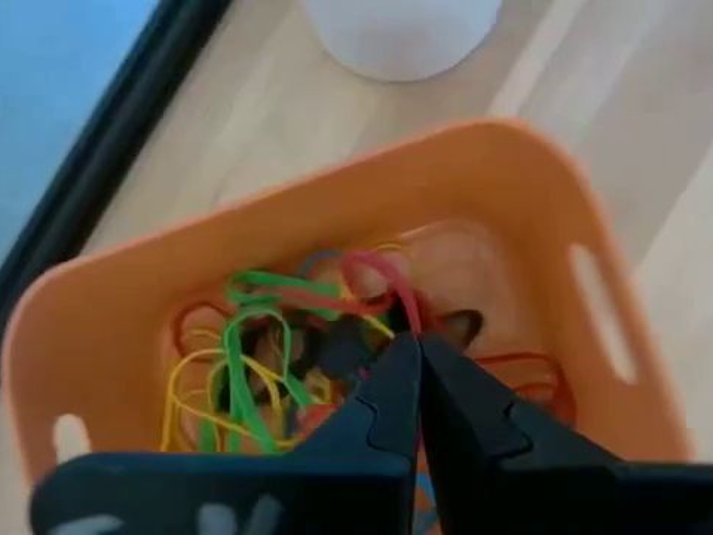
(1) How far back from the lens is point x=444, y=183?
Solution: About 18.6 centimeters.
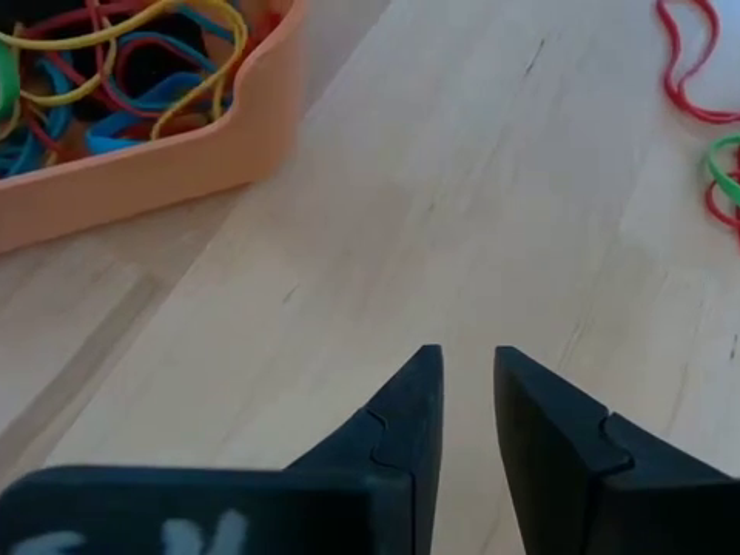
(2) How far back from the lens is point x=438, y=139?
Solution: About 21.5 centimeters.
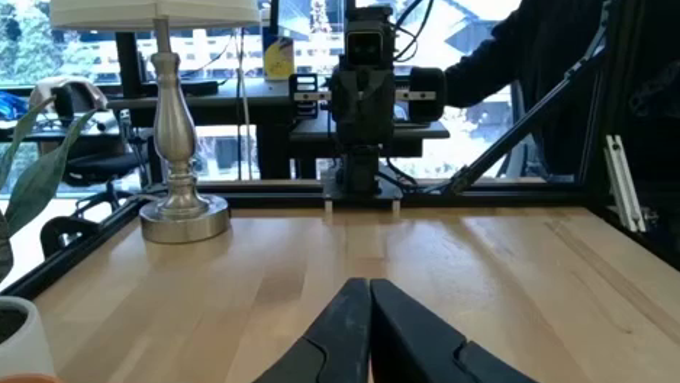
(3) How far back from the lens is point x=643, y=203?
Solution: About 68.4 centimeters.
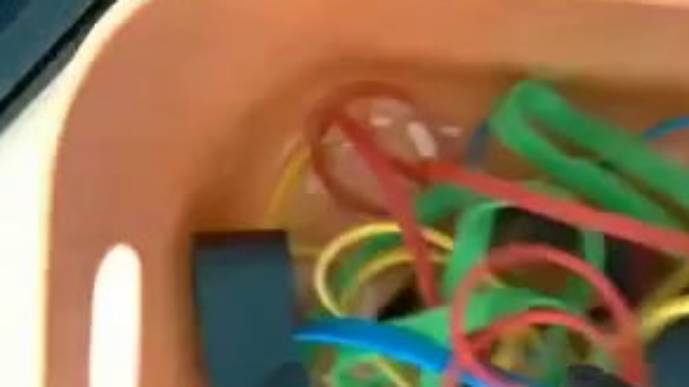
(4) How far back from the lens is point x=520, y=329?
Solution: About 14.9 centimeters.
